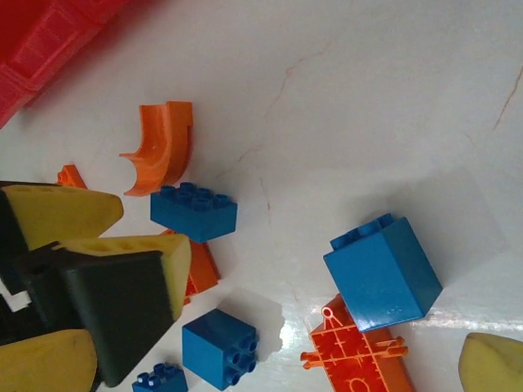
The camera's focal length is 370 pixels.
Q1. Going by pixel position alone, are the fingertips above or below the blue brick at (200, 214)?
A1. below

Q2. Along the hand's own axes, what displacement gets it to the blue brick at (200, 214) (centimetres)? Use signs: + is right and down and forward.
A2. (-4.4, 2.2, 12.2)

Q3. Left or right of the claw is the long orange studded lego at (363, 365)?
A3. right

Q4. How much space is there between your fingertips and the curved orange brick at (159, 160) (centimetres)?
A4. 19.7

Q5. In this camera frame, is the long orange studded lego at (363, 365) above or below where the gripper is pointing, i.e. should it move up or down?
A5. down

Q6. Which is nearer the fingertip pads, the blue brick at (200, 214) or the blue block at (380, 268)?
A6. blue block

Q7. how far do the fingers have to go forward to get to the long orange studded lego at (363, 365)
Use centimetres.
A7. 5.8

